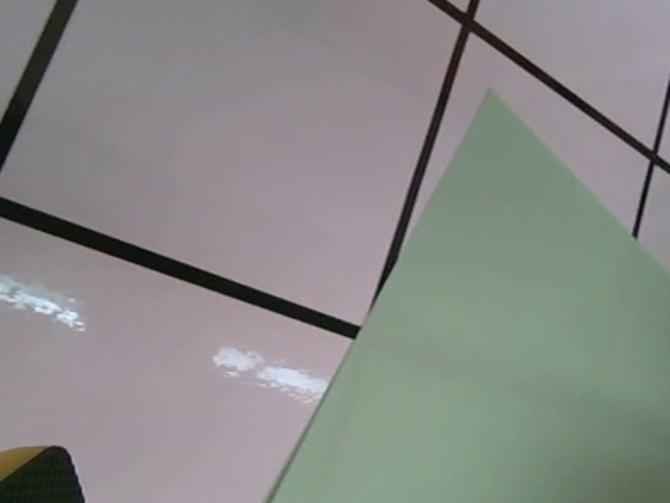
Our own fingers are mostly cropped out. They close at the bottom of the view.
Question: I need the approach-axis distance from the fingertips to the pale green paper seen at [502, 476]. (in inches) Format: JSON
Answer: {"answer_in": 3.6}

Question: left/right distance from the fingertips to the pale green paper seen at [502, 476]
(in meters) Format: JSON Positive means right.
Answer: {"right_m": 0.033}

